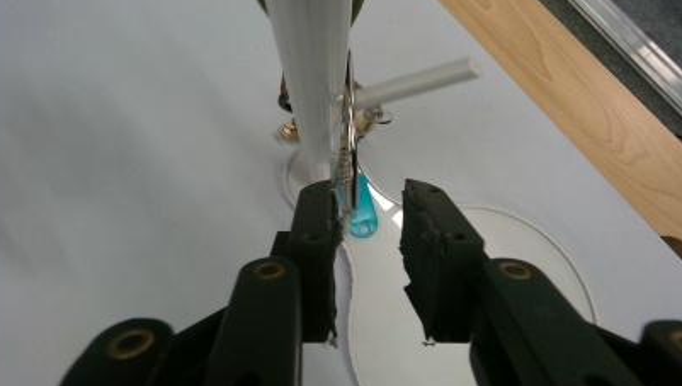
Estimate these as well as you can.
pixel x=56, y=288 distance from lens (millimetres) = 261
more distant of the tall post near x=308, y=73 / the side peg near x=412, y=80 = side peg
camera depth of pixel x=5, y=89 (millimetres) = 287
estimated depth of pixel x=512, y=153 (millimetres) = 284
